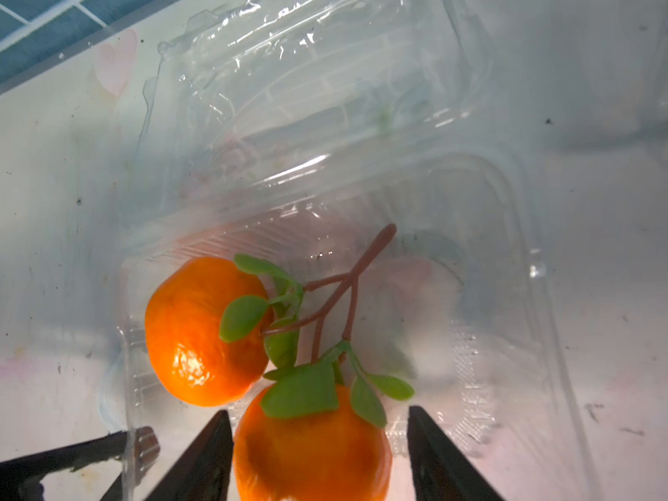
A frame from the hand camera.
### Is the forked brown stem near (360, 267) still farther away than 6 inches along the line the tool tip is pointing? Yes or no?
no

### how much to nudge the hand left or right for the forked brown stem near (360, 267)
Measure in inches.
Around 1.0 inches to the right.

